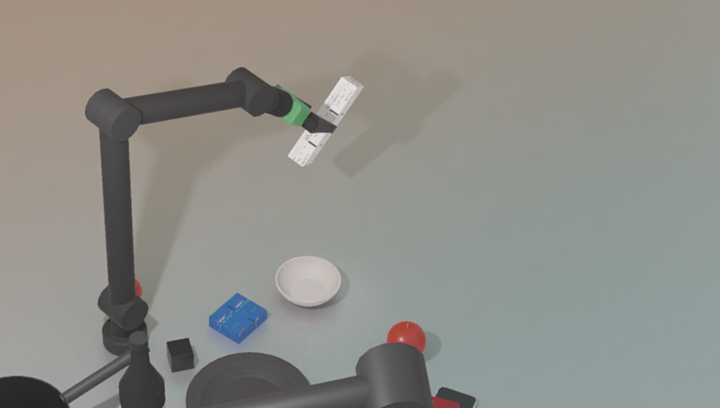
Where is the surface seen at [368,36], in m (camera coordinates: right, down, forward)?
(0.018, -0.374, 3.909)

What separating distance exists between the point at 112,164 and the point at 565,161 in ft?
3.677

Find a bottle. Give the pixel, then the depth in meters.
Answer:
(141,377), 2.837 meters

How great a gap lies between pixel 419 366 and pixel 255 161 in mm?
1139

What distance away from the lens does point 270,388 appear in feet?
10.264

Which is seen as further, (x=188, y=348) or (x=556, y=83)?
(x=556, y=83)

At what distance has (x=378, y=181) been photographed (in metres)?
3.554

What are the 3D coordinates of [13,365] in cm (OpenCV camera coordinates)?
(-62.6, 29.0, 314.7)

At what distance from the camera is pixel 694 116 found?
3.754 m

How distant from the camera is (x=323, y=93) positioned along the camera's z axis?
375.4 cm

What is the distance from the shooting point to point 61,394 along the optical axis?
116.14 inches

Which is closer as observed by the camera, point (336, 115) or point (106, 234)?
point (106, 234)

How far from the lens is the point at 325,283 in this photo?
10.902 ft

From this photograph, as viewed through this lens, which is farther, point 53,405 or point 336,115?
point 336,115

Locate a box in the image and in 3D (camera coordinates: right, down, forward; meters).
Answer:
(238, 318), at (-0.225, 0.211, 3.219)

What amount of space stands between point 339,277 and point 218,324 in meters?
0.250

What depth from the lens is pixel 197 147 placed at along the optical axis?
3607mm

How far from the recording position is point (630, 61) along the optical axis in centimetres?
388.5

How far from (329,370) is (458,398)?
24.0cm
